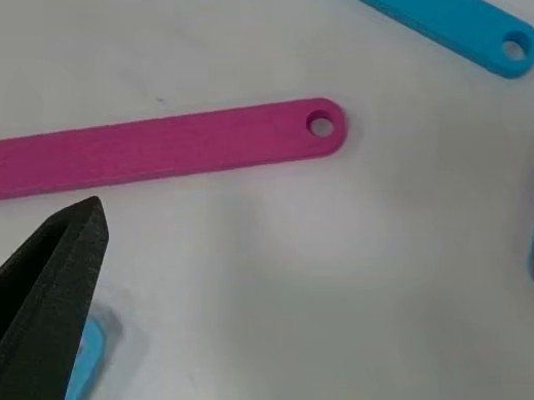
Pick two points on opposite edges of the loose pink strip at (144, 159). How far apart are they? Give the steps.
Actual span ≈ 1.9 cm
Endpoints: (139, 121), (147, 180)
Apparent span = sqrt((147 - 139)^2 + (180 - 121)^2) = 60 px
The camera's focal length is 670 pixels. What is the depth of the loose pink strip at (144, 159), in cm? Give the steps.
Depth = focal length * actual span / apparent span = 670 * 1.9 / 60 = 21.2 cm
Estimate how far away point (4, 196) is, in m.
0.21
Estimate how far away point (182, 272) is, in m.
0.21
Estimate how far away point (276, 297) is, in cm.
21.0
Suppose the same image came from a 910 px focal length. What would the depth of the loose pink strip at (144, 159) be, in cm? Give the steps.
Depth = focal length * actual span / apparent span = 910 * 1.9 / 60 = 28.8 cm
